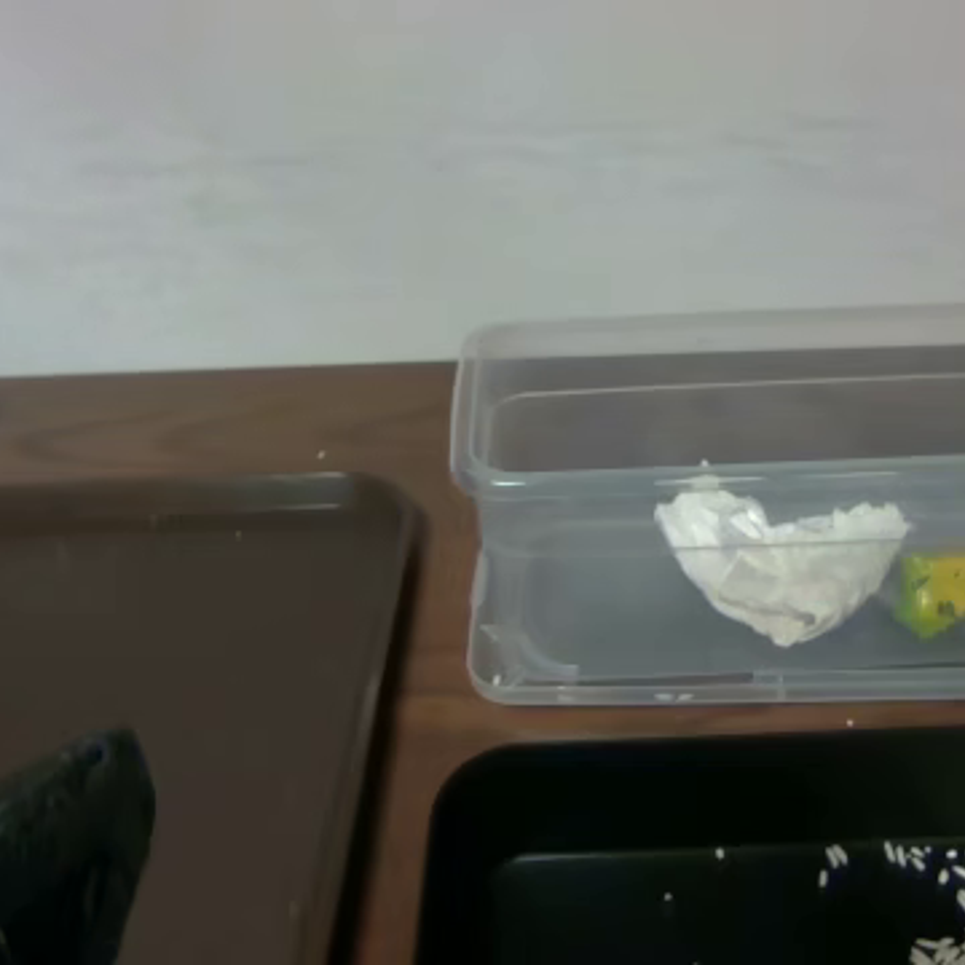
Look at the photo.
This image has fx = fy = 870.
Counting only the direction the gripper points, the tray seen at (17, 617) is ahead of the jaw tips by 25.2 centimetres.
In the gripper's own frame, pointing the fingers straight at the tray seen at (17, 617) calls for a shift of 24.4 centimetres left and 14.5 centimetres down.
